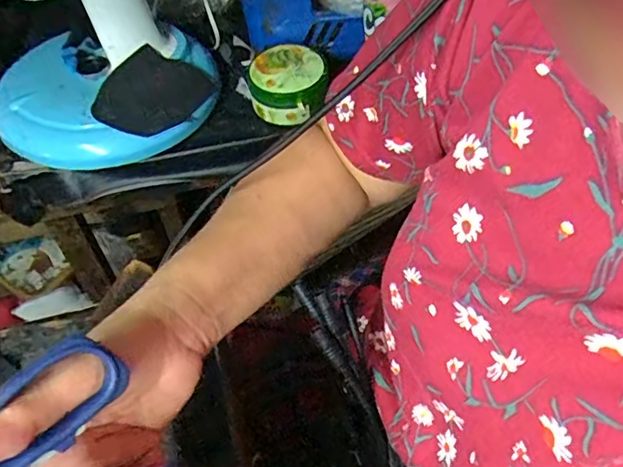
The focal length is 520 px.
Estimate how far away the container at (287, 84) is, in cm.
68.0
